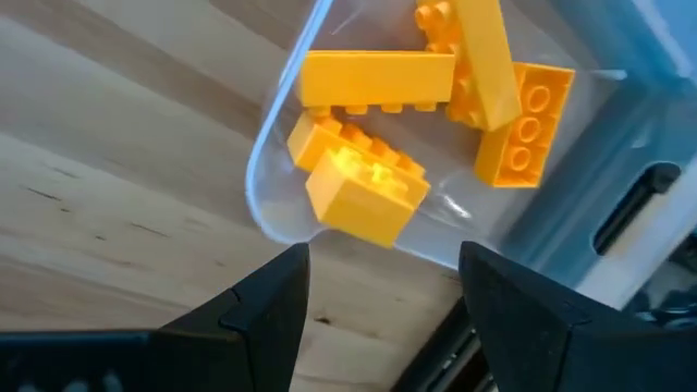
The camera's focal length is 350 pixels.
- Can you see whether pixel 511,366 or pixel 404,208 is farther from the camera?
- Pixel 404,208 lies farther out.
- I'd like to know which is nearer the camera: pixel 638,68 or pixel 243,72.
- That's pixel 243,72.
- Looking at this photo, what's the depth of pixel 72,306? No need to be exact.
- 178 mm from the camera.
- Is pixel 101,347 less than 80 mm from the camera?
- yes
